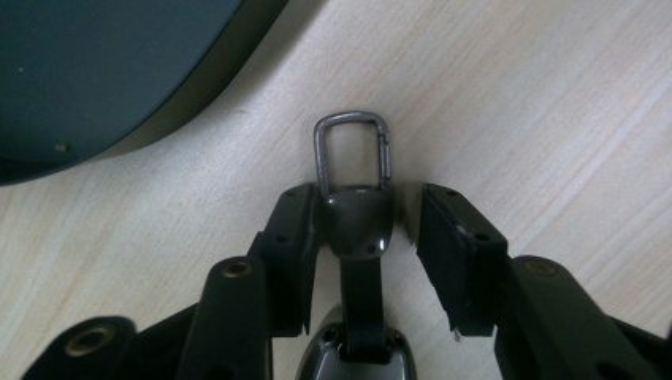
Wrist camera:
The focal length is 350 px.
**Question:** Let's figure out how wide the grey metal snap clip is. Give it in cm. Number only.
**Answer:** 2.1

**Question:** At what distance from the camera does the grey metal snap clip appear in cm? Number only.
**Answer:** 8.7

